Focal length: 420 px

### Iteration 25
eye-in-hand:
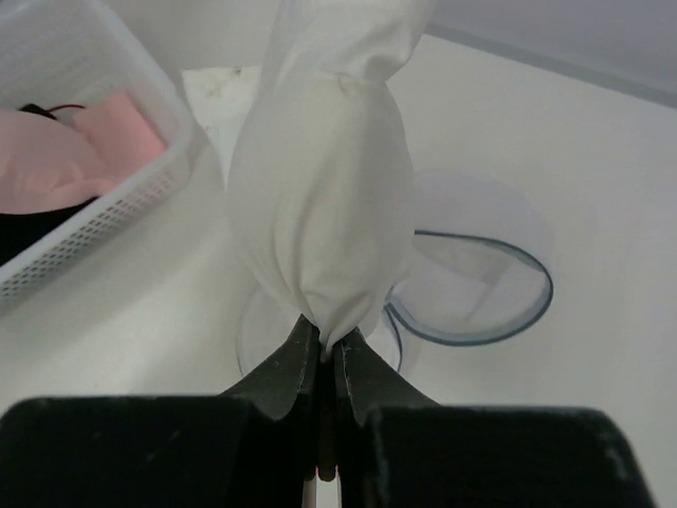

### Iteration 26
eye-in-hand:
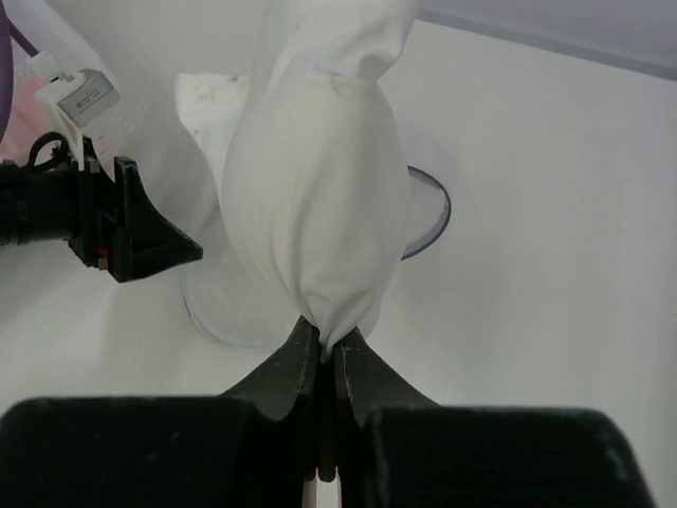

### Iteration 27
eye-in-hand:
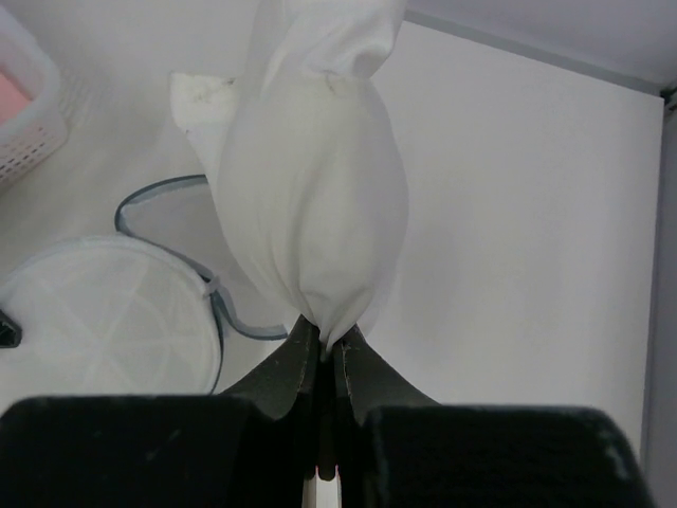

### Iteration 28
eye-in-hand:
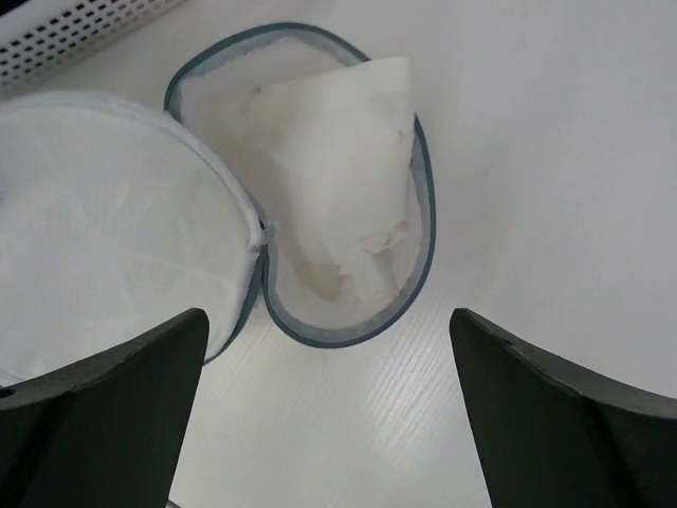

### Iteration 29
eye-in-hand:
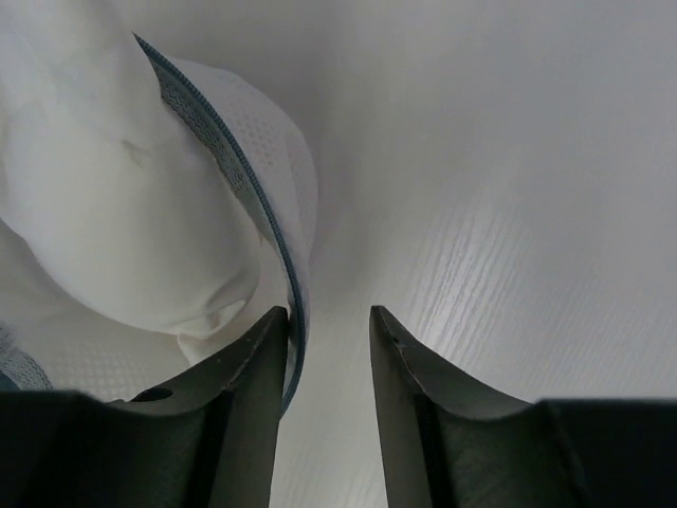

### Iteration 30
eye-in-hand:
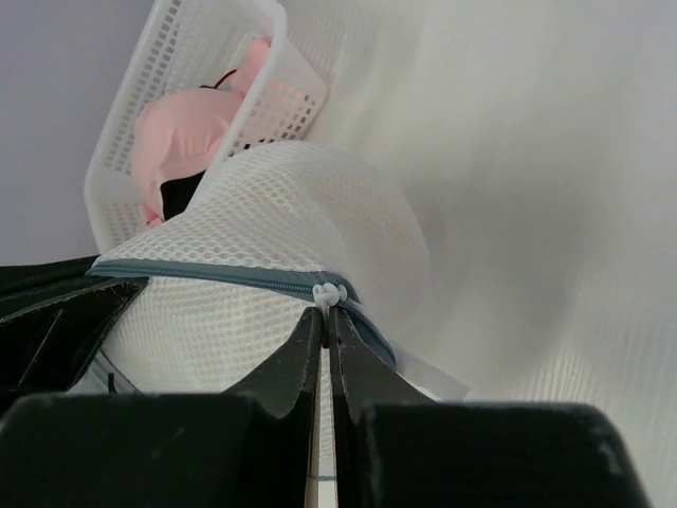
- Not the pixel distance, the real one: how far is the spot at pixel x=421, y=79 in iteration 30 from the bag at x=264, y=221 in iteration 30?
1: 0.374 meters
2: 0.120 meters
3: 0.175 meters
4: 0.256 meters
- 4
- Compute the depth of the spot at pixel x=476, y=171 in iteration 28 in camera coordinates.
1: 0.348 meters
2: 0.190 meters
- 1
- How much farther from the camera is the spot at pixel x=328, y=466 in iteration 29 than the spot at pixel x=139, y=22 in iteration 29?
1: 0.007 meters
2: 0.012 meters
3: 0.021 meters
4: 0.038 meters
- 4
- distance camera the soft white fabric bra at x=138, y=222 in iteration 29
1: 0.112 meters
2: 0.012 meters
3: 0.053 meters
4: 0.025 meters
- 1
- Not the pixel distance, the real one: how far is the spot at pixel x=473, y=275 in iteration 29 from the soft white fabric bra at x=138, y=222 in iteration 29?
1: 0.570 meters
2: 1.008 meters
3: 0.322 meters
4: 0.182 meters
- 4
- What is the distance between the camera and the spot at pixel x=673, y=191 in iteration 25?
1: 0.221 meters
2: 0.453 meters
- 2
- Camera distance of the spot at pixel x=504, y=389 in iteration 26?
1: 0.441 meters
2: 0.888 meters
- 1
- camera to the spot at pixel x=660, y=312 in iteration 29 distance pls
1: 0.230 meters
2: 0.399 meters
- 1
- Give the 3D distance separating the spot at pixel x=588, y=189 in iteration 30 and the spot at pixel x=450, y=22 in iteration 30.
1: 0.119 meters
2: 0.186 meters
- 2
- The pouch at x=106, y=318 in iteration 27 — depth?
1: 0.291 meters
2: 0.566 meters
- 1
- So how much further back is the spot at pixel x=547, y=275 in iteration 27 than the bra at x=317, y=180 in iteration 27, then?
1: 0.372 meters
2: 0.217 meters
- 1
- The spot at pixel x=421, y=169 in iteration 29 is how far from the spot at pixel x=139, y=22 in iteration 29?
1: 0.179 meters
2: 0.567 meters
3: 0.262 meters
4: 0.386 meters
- 1
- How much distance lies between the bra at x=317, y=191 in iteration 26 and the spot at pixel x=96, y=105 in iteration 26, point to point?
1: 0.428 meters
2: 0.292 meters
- 2
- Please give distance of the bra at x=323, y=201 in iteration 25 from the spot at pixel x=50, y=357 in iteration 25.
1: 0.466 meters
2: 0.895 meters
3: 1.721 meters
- 1
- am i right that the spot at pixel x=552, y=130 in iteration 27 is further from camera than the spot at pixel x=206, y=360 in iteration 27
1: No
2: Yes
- 2
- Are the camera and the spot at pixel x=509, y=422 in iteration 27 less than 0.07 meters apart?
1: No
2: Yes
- 2
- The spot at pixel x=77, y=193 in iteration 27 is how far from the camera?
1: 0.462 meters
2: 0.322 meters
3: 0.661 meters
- 1
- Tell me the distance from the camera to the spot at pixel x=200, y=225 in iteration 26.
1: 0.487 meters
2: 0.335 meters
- 1
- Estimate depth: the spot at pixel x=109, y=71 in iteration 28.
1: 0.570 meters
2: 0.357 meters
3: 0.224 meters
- 2
